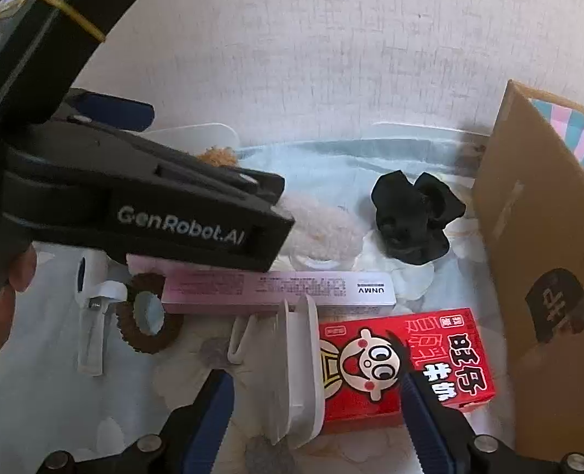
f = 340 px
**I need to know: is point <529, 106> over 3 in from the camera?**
Yes

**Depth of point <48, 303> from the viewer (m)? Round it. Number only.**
0.21

